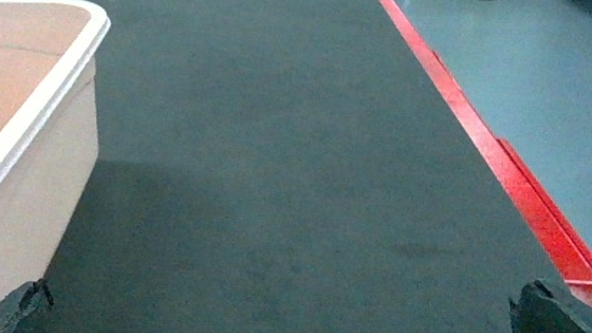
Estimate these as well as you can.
Input: distance gripper fingertips→the red strip at 579,266? No need to be exact.
Output: 43 cm
